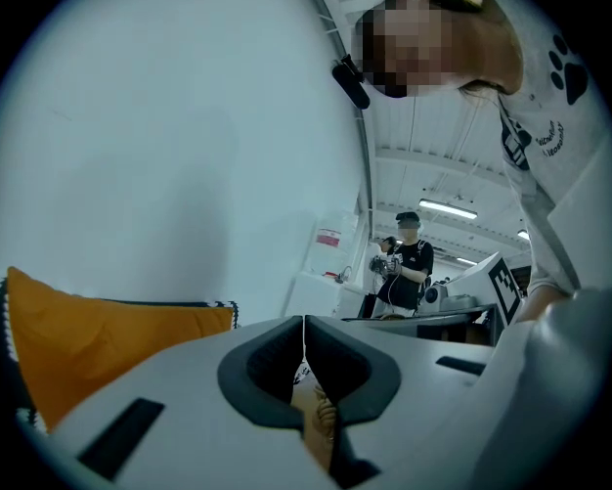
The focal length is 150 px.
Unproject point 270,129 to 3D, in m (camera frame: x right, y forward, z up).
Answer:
(-0.147, 0.519, 0.485)

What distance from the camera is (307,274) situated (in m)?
0.930

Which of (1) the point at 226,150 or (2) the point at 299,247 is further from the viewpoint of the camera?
(2) the point at 299,247

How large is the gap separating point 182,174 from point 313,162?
75.2cm

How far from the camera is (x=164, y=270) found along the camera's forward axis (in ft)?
1.047

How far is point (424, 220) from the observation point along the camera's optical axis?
2889 mm

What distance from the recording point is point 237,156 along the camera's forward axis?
1.447 feet

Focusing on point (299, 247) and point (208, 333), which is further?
point (299, 247)

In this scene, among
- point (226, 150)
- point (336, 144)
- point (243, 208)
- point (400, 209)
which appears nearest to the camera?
point (226, 150)

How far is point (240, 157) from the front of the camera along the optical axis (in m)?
0.452

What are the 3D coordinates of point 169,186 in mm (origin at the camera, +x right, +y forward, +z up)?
(-357, 289, 156)

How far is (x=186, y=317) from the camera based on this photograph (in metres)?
0.270

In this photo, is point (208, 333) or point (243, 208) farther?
point (243, 208)

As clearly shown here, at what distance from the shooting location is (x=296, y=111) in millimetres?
607

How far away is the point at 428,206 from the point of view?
2198mm

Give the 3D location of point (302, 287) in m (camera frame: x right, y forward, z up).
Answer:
(-0.021, 0.919, -0.269)

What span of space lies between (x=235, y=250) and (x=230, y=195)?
21.0 centimetres

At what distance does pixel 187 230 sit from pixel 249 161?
1.078 feet

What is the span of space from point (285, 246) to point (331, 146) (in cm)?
87.7

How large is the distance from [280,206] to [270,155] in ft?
0.784

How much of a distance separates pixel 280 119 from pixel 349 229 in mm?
721

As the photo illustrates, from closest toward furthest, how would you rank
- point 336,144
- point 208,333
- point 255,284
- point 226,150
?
point 208,333, point 226,150, point 255,284, point 336,144

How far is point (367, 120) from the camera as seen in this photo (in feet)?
4.305
